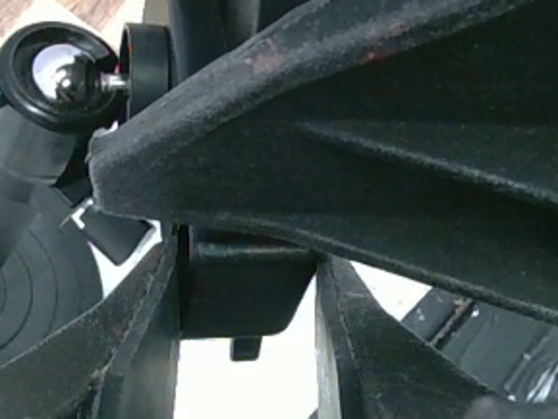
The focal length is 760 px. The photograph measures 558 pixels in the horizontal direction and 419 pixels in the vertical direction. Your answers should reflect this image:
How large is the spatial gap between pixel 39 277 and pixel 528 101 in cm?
25.1

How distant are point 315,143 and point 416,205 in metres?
0.020

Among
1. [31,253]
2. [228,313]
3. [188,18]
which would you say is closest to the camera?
[228,313]

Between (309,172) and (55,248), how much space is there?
0.758 feet

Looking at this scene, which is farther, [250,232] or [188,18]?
[188,18]

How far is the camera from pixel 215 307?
4.29 inches

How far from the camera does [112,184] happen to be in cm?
11.2

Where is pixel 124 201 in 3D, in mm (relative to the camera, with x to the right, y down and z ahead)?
(-23, -1, 114)

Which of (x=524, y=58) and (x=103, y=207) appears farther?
(x=103, y=207)

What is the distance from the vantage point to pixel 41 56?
15.0cm

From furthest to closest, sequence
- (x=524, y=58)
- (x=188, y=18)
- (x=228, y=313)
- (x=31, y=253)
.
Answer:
(x=31, y=253)
(x=188, y=18)
(x=228, y=313)
(x=524, y=58)

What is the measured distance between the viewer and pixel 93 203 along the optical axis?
175 millimetres

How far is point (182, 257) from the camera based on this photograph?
129 millimetres

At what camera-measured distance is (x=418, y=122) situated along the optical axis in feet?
0.318

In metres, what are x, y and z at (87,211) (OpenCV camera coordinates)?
(-0.044, 0.000, 0.176)

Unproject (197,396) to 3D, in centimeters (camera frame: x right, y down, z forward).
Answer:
(-0.8, 1.9, 7.9)

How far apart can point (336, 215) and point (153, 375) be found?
0.133 ft

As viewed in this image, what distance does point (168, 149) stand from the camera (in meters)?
0.104

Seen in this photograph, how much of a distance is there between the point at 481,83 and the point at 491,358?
0.367 meters

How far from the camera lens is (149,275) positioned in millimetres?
128

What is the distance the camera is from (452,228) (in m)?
0.113

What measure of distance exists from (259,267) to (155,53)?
2.01 inches

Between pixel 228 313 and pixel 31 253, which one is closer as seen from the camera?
pixel 228 313
